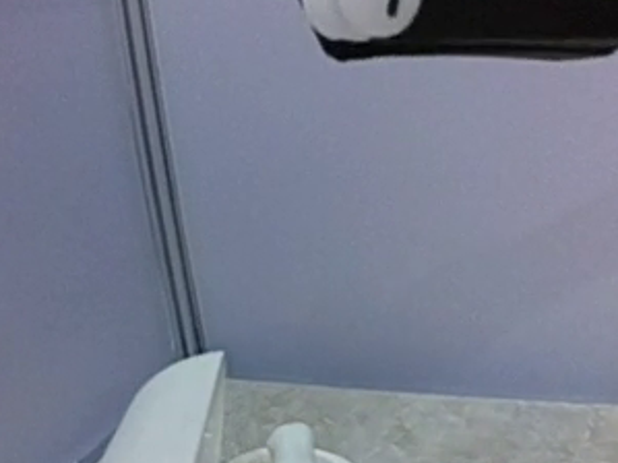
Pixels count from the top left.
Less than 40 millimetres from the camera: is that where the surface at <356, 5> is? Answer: no
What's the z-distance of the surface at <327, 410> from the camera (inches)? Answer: About 30.0 inches.
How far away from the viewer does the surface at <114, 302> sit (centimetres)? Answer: 81.3 centimetres or so.
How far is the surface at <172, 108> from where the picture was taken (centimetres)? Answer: 87.1 centimetres or so.
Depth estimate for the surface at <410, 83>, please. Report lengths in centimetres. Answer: 75.4 centimetres, roughly.
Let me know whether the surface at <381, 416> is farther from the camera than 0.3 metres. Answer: yes
